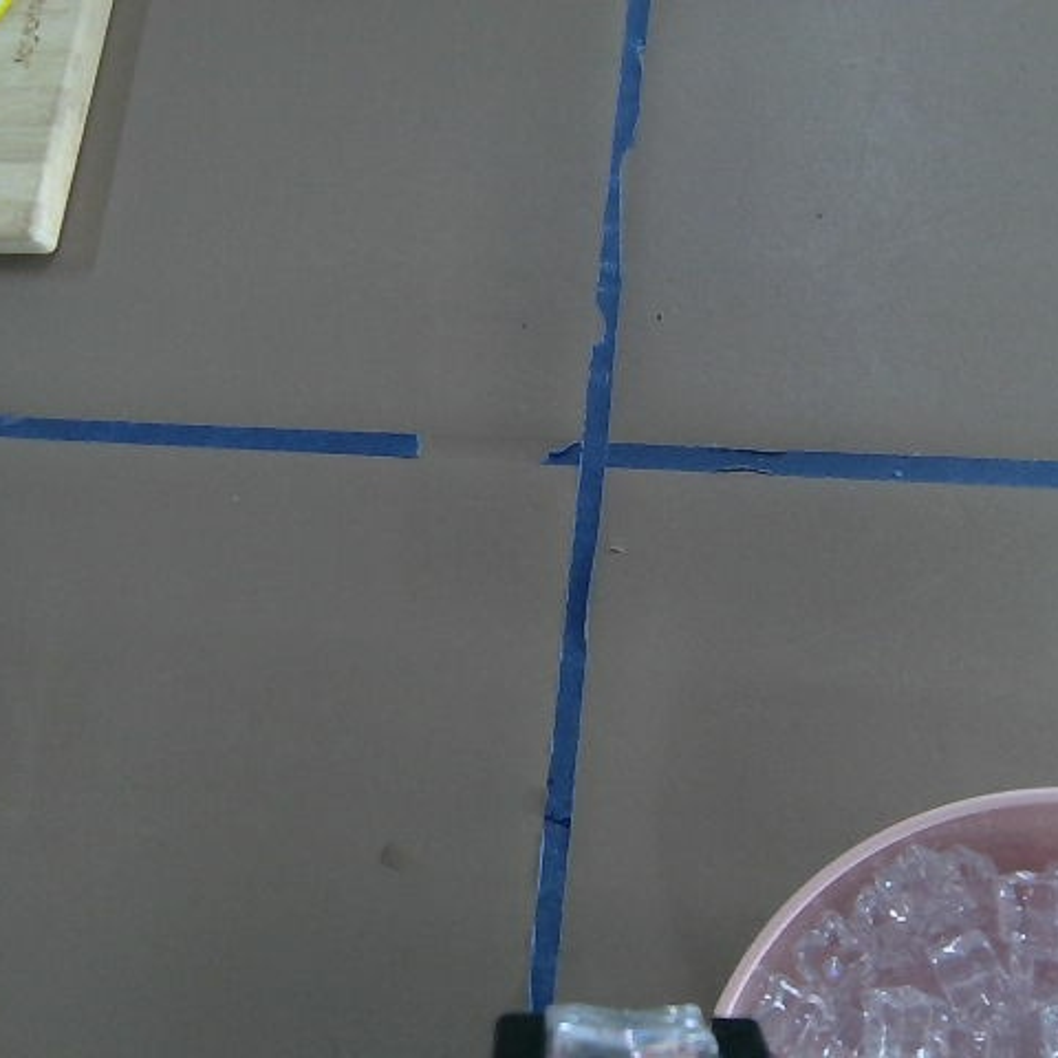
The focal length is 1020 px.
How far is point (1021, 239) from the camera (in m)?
0.389
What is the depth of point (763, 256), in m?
0.406
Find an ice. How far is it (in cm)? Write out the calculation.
Position in the image: (904, 1023)
Edge pixels: (865, 1021), (948, 1021)
Span in pixels = 948 − 865 = 83 px
Physical span ≈ 2.4 cm
Distance = focal length × physical span ÷ span in pixels = 1020 × 2.4 ÷ 83 = 29.5 cm
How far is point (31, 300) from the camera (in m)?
0.465
